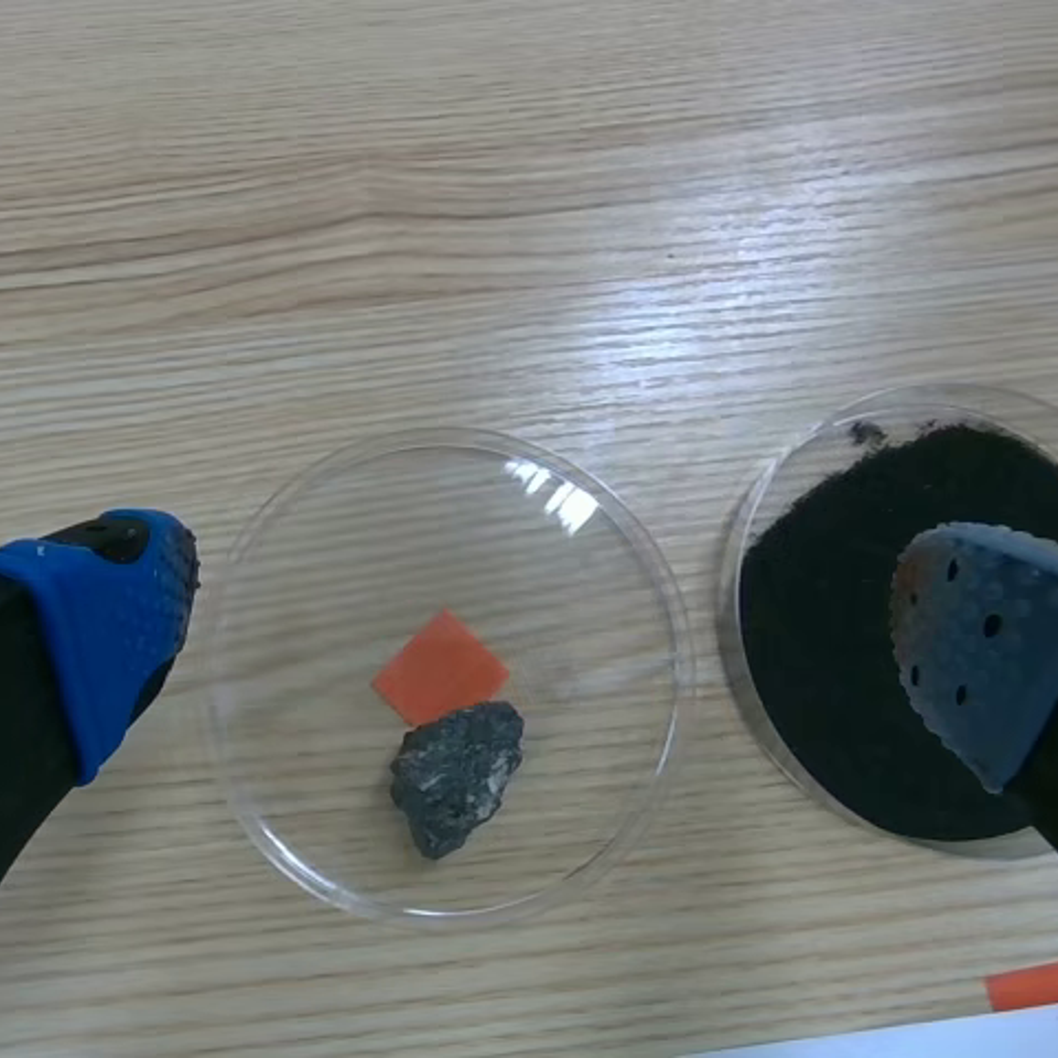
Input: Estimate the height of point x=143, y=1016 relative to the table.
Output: 0.0 inches
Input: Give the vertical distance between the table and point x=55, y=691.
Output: 3.2 inches
